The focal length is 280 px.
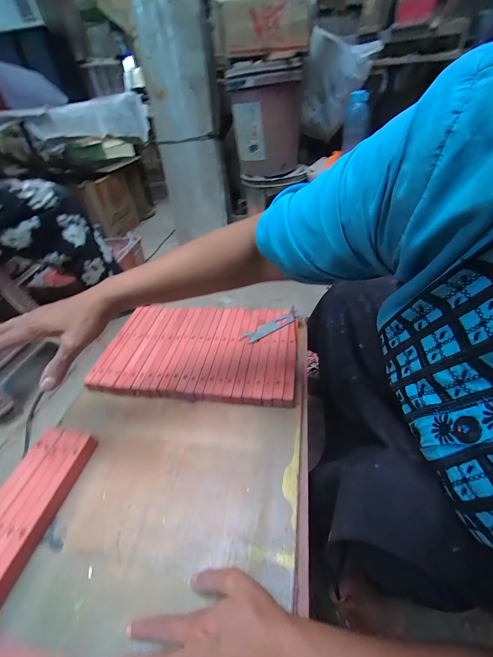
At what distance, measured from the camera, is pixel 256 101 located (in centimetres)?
111.2

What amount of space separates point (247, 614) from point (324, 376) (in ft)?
1.19

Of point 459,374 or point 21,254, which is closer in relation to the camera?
point 459,374

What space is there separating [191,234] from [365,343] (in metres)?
1.28

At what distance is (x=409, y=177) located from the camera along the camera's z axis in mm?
183

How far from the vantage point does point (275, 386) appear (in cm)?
44.6

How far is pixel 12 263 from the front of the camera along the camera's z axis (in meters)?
1.14

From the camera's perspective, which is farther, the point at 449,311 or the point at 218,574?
the point at 218,574

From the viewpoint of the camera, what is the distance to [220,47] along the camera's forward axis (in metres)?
1.28

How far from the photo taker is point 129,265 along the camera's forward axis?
1332 millimetres

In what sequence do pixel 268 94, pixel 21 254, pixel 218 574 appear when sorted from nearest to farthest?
pixel 218 574 → pixel 21 254 → pixel 268 94

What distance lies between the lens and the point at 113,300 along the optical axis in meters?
0.32

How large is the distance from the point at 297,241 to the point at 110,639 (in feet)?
1.40

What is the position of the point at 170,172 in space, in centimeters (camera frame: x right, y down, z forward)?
(-38.1, -78.7, 141.0)

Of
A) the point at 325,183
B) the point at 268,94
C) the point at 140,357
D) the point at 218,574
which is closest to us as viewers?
the point at 325,183

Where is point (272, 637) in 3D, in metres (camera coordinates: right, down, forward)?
(0.022, 0.266, 0.241)

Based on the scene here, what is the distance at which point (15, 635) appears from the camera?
283 mm

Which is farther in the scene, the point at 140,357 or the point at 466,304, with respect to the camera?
the point at 140,357

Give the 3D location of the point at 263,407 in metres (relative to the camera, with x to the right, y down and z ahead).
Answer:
(0.027, 0.127, 0.452)

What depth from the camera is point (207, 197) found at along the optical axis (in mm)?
1441

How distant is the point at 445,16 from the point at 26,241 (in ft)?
6.34

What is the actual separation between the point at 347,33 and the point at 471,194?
1761 millimetres

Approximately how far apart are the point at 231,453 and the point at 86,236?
35.99 inches
